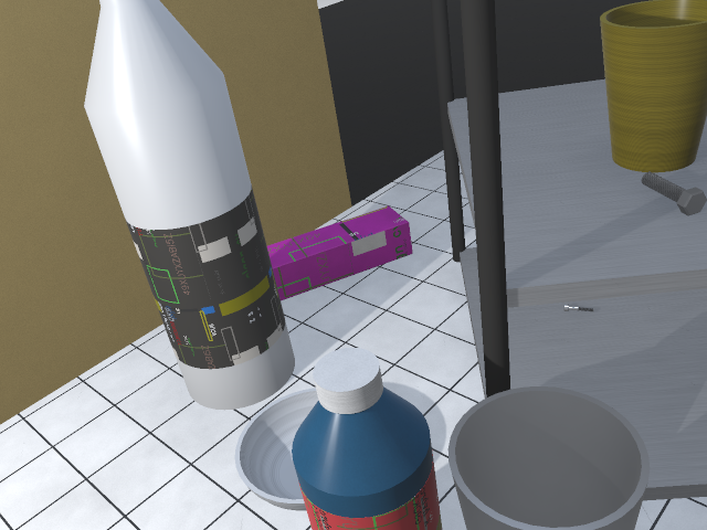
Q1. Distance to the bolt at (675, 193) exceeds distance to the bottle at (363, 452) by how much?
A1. approximately 5.6 centimeters

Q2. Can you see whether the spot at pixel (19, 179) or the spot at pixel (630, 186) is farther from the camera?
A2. the spot at pixel (19, 179)

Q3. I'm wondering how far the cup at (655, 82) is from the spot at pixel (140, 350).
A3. approximately 45.1 centimeters

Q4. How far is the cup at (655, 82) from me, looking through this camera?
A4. approximately 36.0 centimeters

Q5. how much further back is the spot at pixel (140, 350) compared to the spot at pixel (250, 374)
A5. approximately 9.6 centimeters

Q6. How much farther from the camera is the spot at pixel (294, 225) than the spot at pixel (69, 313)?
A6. approximately 23.8 centimeters

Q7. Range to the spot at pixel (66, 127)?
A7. approximately 74.9 centimeters

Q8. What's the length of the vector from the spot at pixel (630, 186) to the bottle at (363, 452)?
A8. approximately 21.8 centimeters

